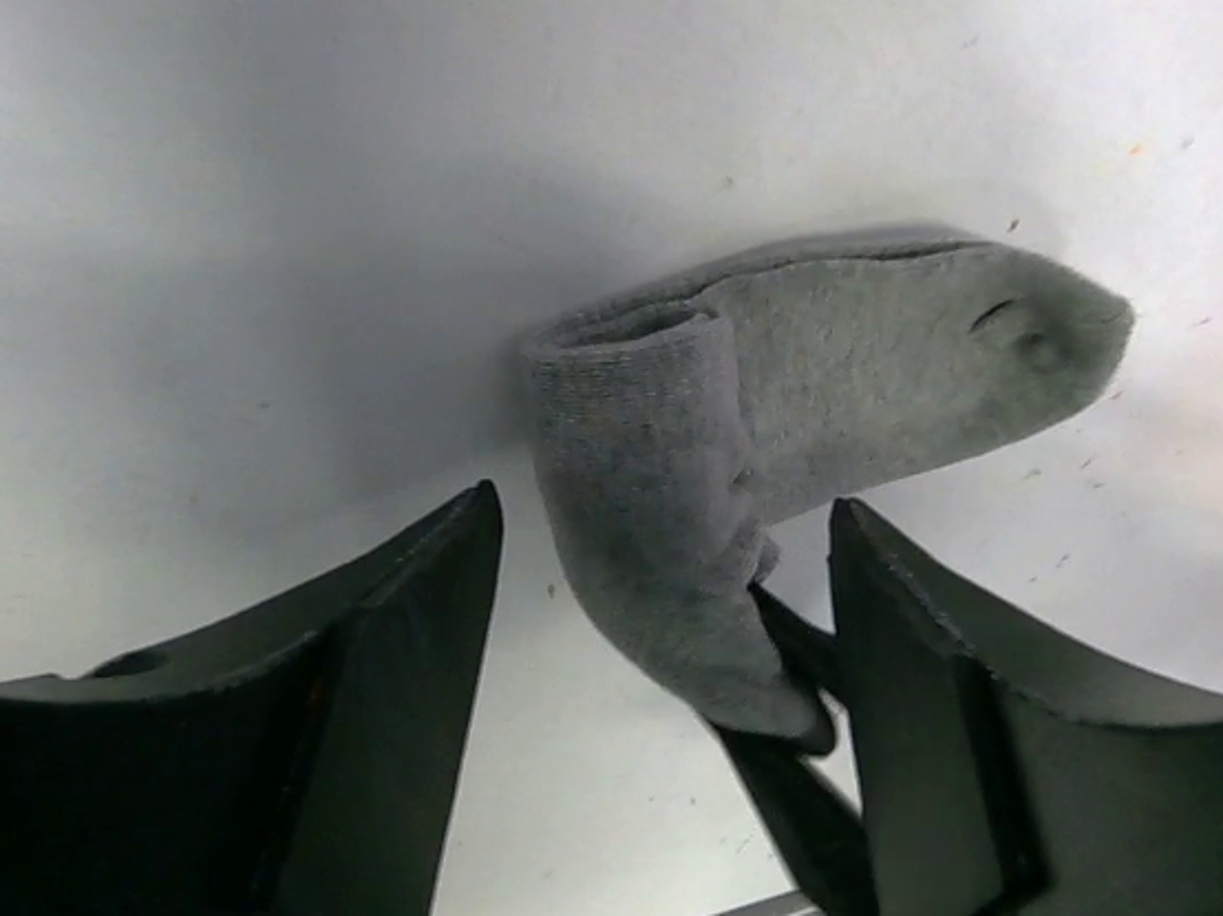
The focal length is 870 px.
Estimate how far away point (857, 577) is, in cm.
12.4
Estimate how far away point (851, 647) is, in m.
0.130
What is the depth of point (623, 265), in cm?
16.3
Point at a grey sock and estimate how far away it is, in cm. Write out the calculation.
Position in the image: (769, 382)
Edges: (601, 627), (914, 242)
Size in the image = √((914 − 601)² + (627 − 242)²) = 496 px
Real size ≈ 10.7 cm
Distance from the camera = focal length × real size ÷ size in the image = 870 × 10.7 ÷ 496 = 18.8 cm
